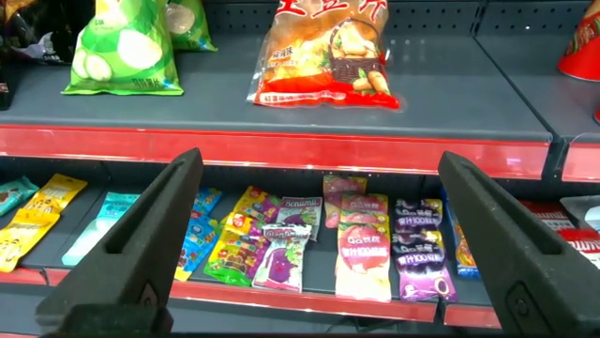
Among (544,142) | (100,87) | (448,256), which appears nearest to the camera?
(544,142)

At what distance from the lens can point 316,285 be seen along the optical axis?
624 millimetres

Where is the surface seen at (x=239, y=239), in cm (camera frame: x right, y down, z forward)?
(-13.6, 14.5, 68.5)

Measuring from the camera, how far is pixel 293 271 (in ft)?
2.05

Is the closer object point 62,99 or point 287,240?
point 62,99

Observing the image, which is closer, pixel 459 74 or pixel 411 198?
pixel 459 74

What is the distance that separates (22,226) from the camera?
819 mm

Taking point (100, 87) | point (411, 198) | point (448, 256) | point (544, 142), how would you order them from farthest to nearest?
point (411, 198) → point (448, 256) → point (100, 87) → point (544, 142)

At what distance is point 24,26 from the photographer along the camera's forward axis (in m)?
0.47

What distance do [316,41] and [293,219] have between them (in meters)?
0.45

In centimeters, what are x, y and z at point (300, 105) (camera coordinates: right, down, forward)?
(0.0, -8.3, 37.3)

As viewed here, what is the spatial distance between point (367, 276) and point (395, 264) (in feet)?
0.22

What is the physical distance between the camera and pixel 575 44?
39.8cm

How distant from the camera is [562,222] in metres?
0.68

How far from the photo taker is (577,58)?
0.40 meters

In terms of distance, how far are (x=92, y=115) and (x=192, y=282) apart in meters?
0.39

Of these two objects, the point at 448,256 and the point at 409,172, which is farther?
the point at 448,256

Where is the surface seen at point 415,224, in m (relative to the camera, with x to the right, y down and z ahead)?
(0.262, 0.115, 0.702)

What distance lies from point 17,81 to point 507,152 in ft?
2.20

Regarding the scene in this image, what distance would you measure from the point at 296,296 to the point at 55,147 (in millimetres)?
468

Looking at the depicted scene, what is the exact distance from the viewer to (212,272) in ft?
2.05

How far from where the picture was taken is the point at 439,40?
1.675 feet

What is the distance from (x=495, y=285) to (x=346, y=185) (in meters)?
0.69
